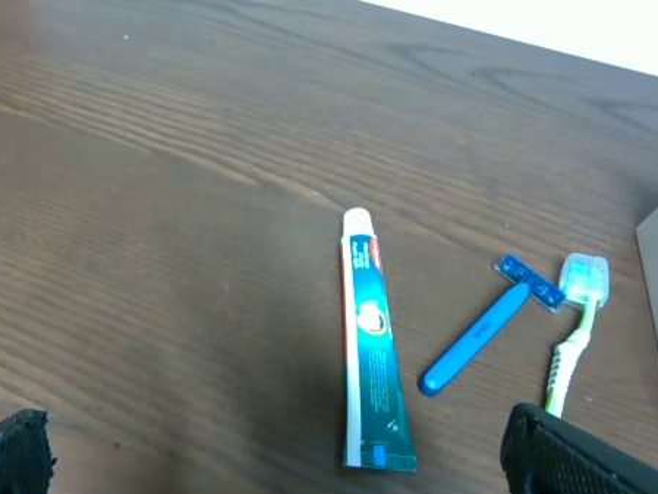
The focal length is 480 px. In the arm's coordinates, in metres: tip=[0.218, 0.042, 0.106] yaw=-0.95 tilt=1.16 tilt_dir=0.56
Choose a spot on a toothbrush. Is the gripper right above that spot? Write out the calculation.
Toothbrush: pixel (583, 276)
Going straight down, the gripper lands: below the picture
Error right in the picture ≈ 0.204 m
Error up in the picture ≈ 0.141 m
Picture right, in the arm's axes = (cos(yaw), sin(yaw)) = (cos(-0.95), sin(-0.95)) = (0.582, -0.813)
Picture up, in the arm's axes = (-sin(yaw), cos(yaw)) = (0.813, 0.582)
Move = error right × picture right + error up × picture up = 0.204 × (0.582, -0.813) + 0.141 × (0.813, 0.582) = (0.233, -0.084) m
Goal = tip + move = (0.218, 0.042) + (0.233, -0.084) = (0.451, -0.042) m
Length of the move = √(0.233² + (-0.084)²) = 0.248 m
Lined up (within 0.02 m)? 0.248 ≥ 0.02, so no
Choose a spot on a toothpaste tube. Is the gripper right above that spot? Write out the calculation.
Toothpaste tube: pixel (378, 444)
Going straight down, the gripper lands: below the picture
Error right in the picture ≈ 0.065 m
Error up in the picture ≈ 0.038 m
Picture right, in the arm's axes = (cos(yaw), sin(yaw)) = (cos(-0.95), sin(-0.95)) = (0.582, -0.813)
Picture up, in the arm's axes = (-sin(yaw), cos(yaw)) = (0.813, 0.582)
Move = error right × picture right + error up × picture up = 0.065 × (0.582, -0.813) + 0.038 × (0.813, 0.582) = (0.069, -0.031) m
Goal = tip + move = (0.218, 0.042) + (0.069, -0.031) = (0.287, 0.011) m
Length of the move = √(0.069² + (-0.031)²) = 0.076 m
Lined up (within 0.02 m)? 0.076 ≥ 0.02, so no
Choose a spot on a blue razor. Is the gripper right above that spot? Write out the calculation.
Blue razor: pixel (532, 286)
Going straight down, the gripper lands: below the picture
Error right in the picture ≈ 0.172 m
Error up in the picture ≈ 0.135 m
Picture right, in the arm's axes = (cos(yaw), sin(yaw)) = (cos(-0.95), sin(-0.95)) = (0.582, -0.813)
Picture up, in the arm's axes = (-sin(yaw), cos(yaw)) = (0.813, 0.582)
Move = error right × picture right + error up × picture up = 0.172 × (0.582, -0.813) + 0.135 × (0.813, 0.582) = (0.210, -0.061) m
Goal = tip + move = (0.218, 0.042) + (0.210, -0.061) = (0.428, -0.019) m
Length of the move = √(0.210² + (-0.061)²) = 0.219 m
Lined up (within 0.02 m)? 0.219 ≥ 0.02, so no
